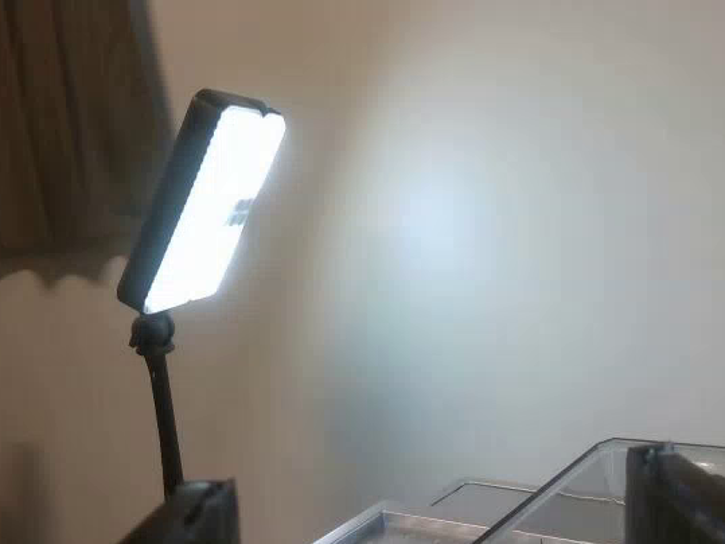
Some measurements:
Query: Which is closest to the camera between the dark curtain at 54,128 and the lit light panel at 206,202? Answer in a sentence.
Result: In the depth comparison of the dark curtain at 54,128 and the lit light panel at 206,202, the closer one is the lit light panel.
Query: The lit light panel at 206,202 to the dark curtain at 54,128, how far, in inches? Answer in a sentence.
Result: The real-world distance between the lit light panel at 206,202 and the dark curtain at 54,128 is approximately 35.1 inches.
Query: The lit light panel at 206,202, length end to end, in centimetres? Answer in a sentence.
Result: The maximum extent of the lit light panel at 206,202 is roughly 29.4 centimetres.
